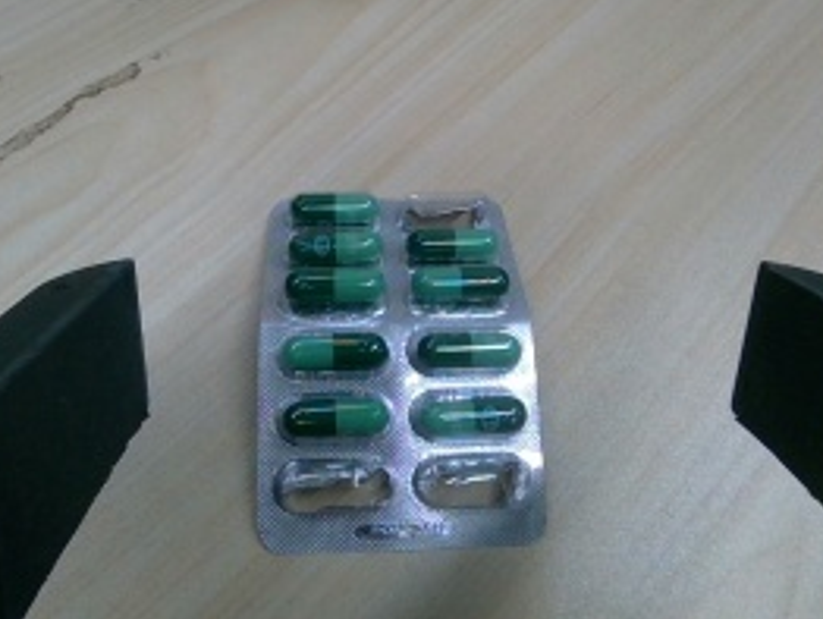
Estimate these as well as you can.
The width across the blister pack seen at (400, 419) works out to 5.9 centimetres.
